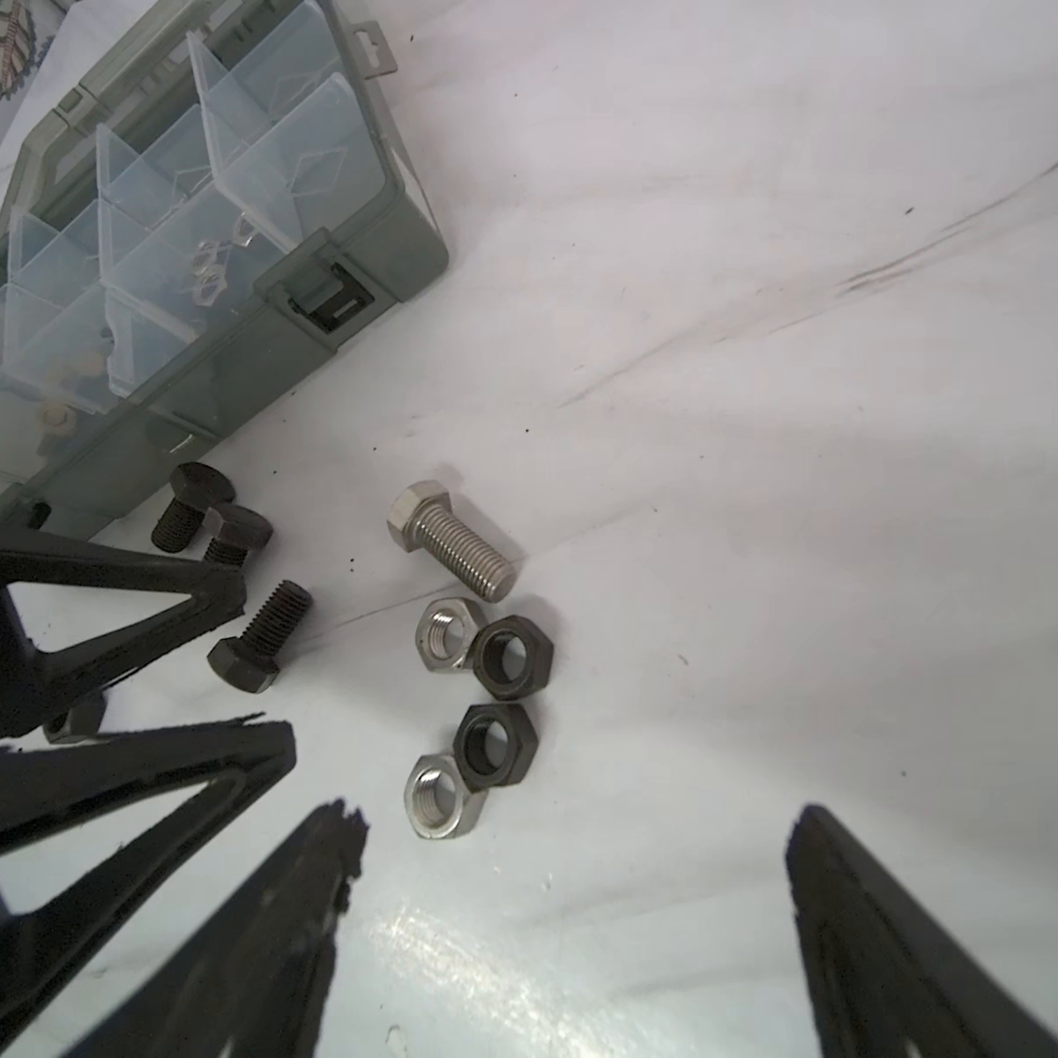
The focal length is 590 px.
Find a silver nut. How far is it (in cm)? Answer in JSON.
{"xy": [441, 806], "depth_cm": 20.3}
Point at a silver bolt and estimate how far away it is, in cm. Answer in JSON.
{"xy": [423, 523], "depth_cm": 21.7}
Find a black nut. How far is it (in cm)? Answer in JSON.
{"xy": [500, 714], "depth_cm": 19.1}
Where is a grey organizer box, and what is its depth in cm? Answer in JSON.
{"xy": [218, 226], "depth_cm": 27.5}
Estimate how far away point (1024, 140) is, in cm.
18.7
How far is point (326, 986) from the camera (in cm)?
8.7
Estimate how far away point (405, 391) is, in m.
0.264
